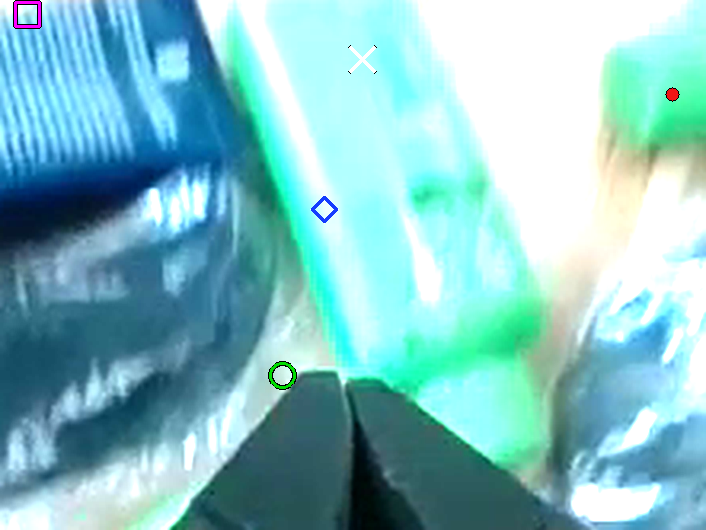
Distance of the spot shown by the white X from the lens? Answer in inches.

7.5 in

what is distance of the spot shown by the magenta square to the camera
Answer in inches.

7.5 in

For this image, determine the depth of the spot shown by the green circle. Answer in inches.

7.7 in

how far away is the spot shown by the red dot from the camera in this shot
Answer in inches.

7.9 in

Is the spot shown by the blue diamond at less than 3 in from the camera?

no

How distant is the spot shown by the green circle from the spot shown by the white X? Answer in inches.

2.4 in

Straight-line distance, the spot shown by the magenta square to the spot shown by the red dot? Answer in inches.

4.8 in

